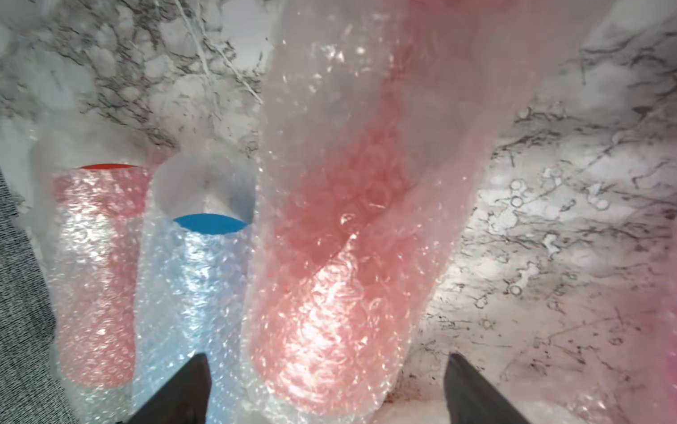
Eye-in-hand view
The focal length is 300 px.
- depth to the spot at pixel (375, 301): 13.7 cm
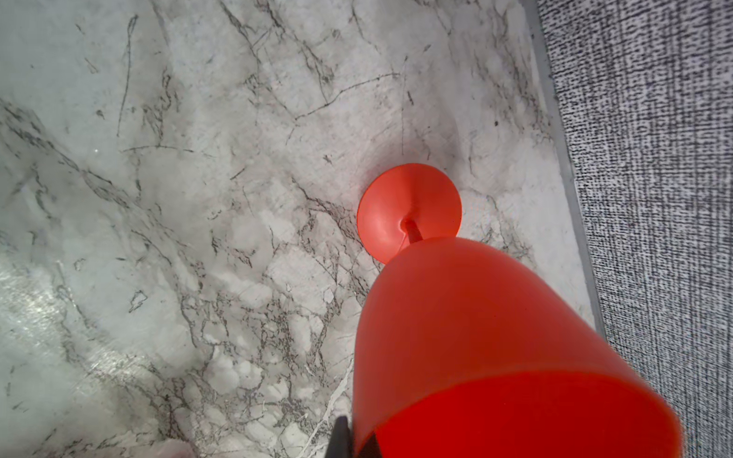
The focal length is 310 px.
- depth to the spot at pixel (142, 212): 19.0 cm
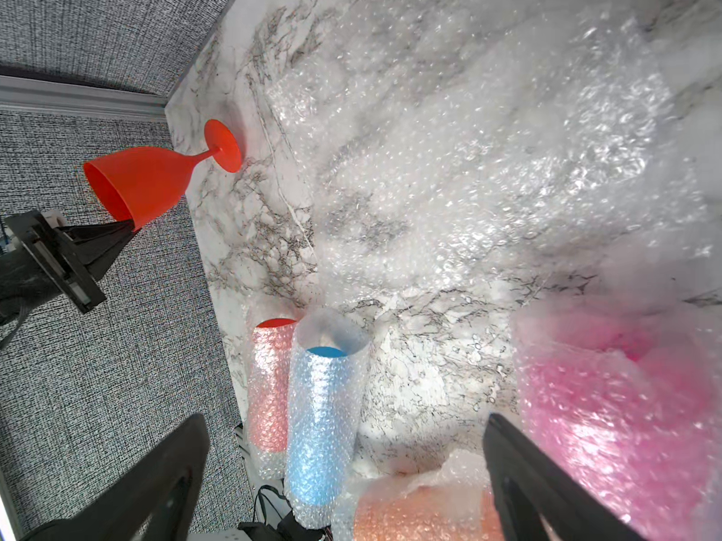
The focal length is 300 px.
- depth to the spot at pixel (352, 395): 35.1 cm
